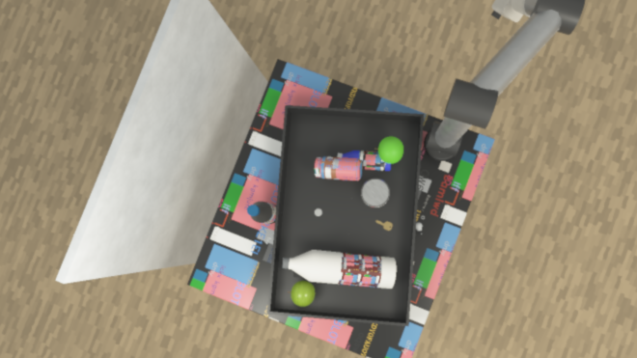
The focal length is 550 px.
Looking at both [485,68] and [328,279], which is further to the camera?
[328,279]

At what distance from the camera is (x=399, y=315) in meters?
1.577

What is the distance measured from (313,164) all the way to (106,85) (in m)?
1.224

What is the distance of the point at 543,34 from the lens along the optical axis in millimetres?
1081

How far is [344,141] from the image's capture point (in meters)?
1.647

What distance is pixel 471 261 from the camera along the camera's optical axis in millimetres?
2172

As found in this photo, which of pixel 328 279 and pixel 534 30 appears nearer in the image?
pixel 534 30

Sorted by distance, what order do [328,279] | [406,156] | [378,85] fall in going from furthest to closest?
[378,85] → [406,156] → [328,279]

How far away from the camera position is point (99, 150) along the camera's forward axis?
7.843 feet

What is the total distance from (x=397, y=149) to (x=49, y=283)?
1.669 m

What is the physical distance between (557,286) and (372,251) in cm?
97.4

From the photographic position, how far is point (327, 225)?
1.627m

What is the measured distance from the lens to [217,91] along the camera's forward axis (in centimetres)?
171.3

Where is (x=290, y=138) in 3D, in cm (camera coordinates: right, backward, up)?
(-8.2, -166.6, 12.2)

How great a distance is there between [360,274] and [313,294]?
16.0 centimetres

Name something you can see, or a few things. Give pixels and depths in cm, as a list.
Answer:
- jar (338, 168): 154.1 cm
- can (374, 192): 158.6 cm
- bottle (344, 268): 149.1 cm

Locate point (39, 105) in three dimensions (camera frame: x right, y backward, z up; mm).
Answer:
(-1193, -2440, 312)

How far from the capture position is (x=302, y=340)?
221.5cm
